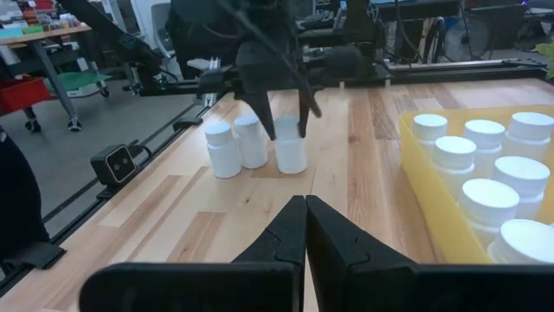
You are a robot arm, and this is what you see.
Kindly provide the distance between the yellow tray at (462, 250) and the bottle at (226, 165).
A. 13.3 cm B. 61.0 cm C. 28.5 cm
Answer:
C. 28.5 cm
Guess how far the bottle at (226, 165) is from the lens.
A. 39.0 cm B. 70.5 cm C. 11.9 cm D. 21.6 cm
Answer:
A. 39.0 cm
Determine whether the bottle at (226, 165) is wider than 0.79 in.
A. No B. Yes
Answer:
B. Yes
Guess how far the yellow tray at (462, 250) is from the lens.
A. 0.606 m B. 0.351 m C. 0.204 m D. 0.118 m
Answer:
C. 0.204 m
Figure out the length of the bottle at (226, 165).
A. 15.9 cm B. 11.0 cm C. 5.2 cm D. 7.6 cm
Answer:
D. 7.6 cm
